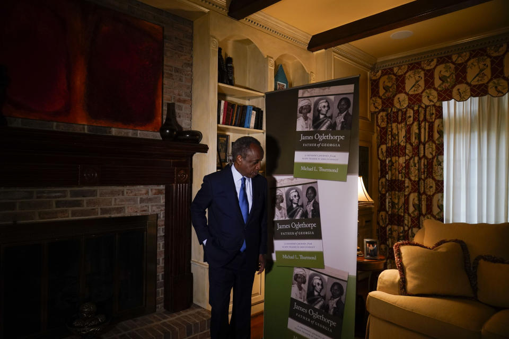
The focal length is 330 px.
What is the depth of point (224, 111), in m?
3.143
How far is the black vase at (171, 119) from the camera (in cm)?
273.0
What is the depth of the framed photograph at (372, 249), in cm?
312.7
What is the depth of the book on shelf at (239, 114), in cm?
326.6
